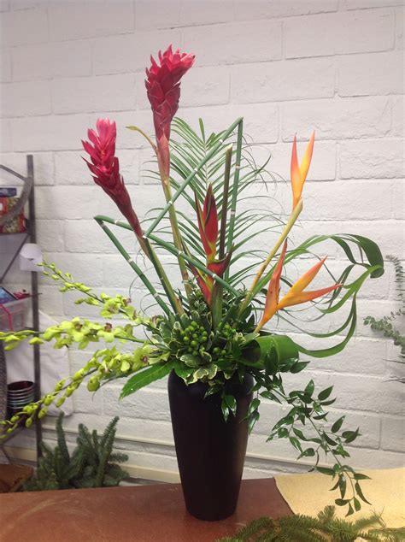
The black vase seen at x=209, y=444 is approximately 0.16m in width.
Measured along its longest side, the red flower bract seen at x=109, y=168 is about 0.26m.
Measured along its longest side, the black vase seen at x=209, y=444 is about 0.31m.
